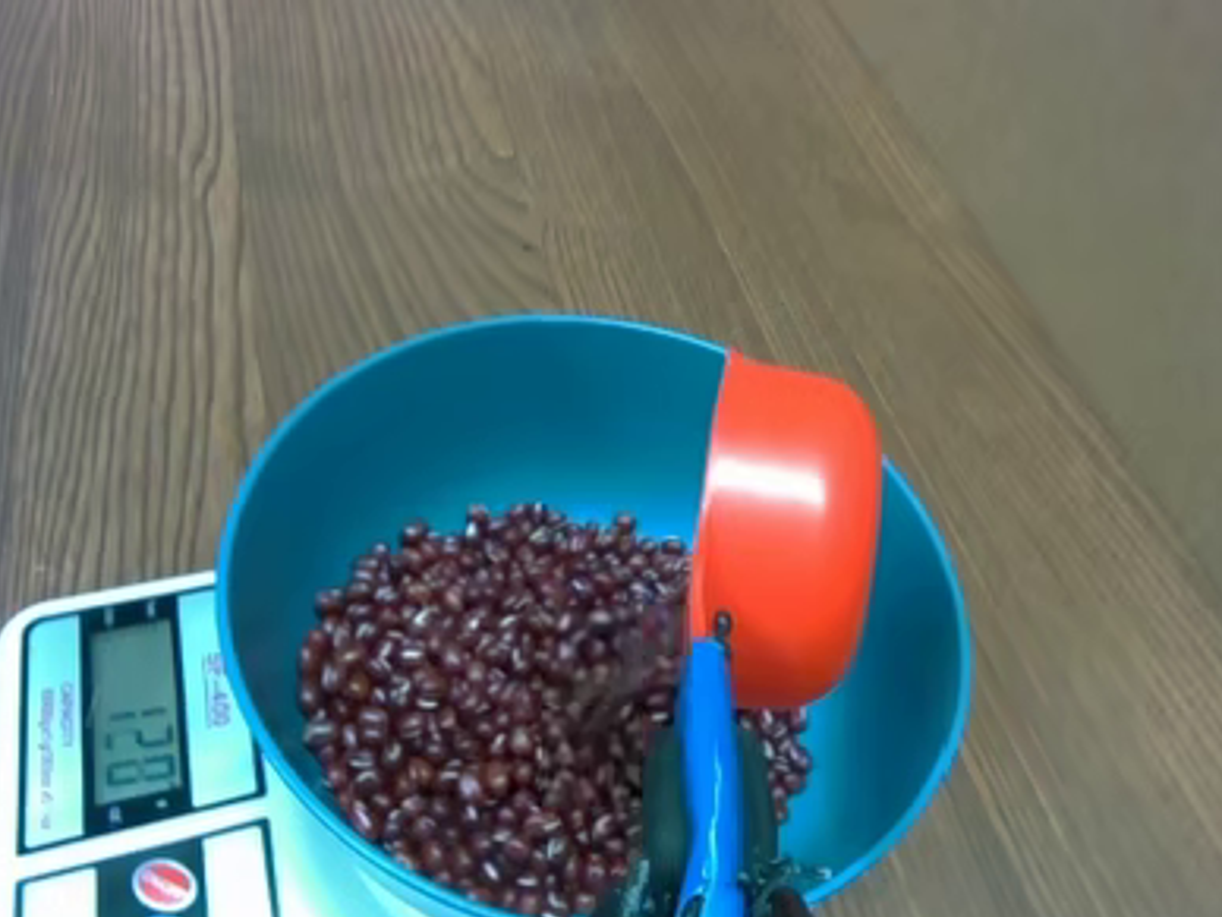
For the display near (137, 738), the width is 2.2 centimetres.
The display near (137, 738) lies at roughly 26.4 centimetres from the camera.
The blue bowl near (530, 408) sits 28.6 centimetres from the camera.
